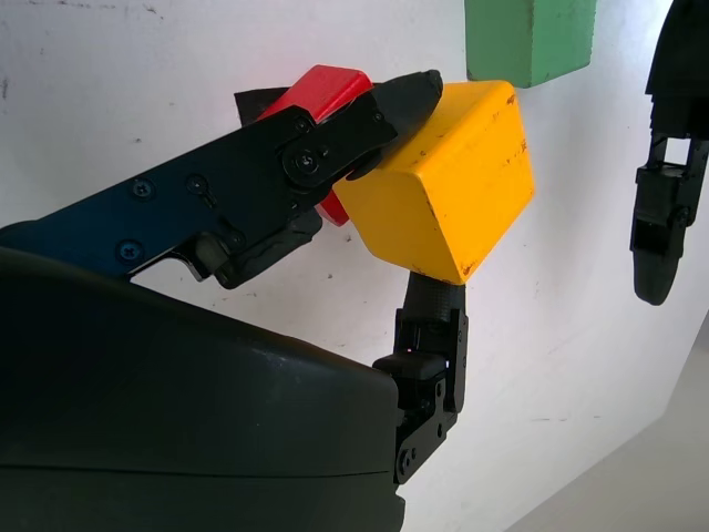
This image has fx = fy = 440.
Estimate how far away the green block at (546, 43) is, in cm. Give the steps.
Actual size ≈ 6.7 cm
Endpoints: (466, 43), (592, 43)
Size in the image = 592 - 466 = 126 px
Depth = focal length · actual size / size in the image = 440 · 6.7 / 126 = 23.4 cm
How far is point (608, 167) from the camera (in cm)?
37.0
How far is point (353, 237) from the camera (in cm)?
25.9
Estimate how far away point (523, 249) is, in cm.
35.3
